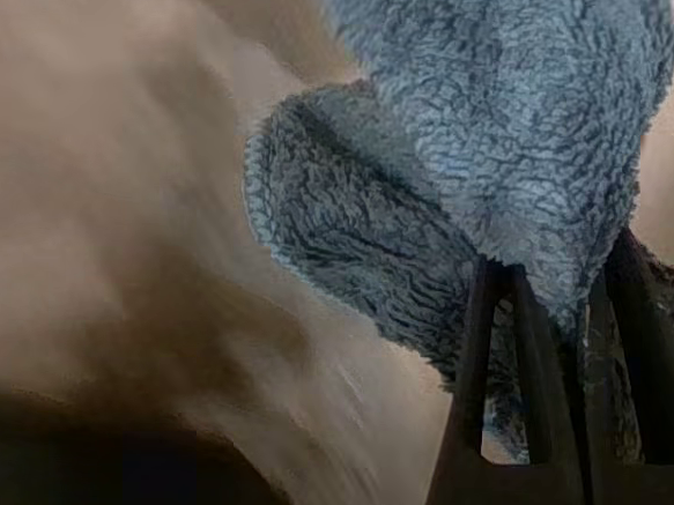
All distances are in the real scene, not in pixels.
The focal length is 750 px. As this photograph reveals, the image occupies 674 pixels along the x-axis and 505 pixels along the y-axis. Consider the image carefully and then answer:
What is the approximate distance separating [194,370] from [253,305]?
2.67 inches

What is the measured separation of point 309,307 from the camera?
525mm

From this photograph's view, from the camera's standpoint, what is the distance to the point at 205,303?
0.513 metres

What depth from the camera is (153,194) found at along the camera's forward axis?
18.29 inches

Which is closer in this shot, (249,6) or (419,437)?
(249,6)

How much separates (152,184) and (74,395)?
0.575ft

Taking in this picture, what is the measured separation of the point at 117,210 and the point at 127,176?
0.024 metres

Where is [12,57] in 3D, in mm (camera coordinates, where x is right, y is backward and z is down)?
(-160, -415, -99)

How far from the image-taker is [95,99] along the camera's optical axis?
0.430m

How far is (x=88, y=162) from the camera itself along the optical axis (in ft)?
1.477

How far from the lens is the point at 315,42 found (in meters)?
0.420

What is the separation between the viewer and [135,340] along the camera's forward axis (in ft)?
1.722

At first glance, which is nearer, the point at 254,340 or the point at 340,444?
the point at 254,340

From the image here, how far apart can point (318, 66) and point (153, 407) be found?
0.276 metres

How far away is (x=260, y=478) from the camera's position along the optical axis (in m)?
0.613

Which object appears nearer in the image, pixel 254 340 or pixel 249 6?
pixel 249 6

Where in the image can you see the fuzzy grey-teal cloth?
[493,49]

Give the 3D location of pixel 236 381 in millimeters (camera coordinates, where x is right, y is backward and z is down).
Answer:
(-69, -554, 91)
